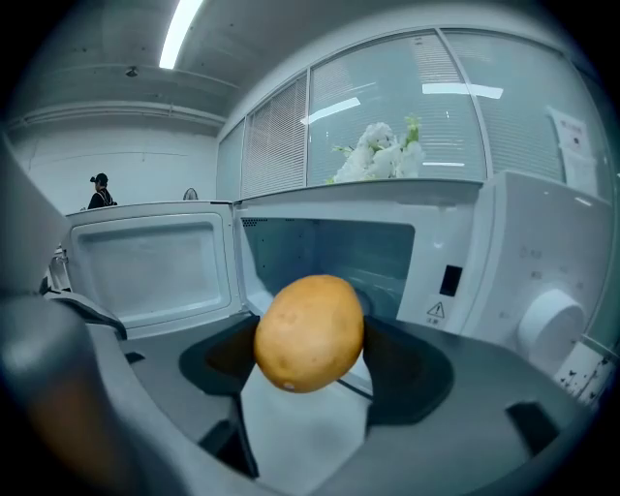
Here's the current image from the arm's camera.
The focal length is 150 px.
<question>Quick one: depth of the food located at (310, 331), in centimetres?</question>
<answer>approximately 6.4 cm</answer>
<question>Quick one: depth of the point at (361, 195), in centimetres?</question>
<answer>approximately 11.2 cm</answer>
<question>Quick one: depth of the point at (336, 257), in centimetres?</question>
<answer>approximately 45.3 cm</answer>
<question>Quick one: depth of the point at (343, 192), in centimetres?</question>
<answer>approximately 12.3 cm</answer>
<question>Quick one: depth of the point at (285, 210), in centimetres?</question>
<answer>approximately 17.7 cm</answer>
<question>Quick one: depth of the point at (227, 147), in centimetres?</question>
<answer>approximately 188.6 cm</answer>
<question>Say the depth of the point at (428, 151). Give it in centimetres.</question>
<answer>approximately 51.8 cm</answer>
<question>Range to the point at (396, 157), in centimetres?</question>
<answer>approximately 14.5 cm</answer>
